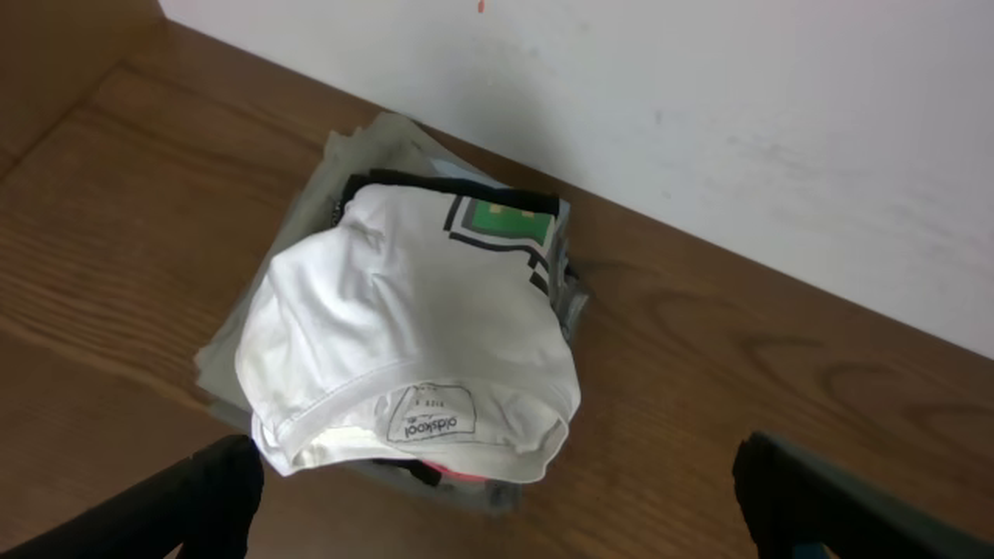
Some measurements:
How much space is there between your fingertips and the cloth at x=406, y=359?
[a] 16.2cm
[b] 24.5cm
[c] 10.7cm
-> [b] 24.5cm
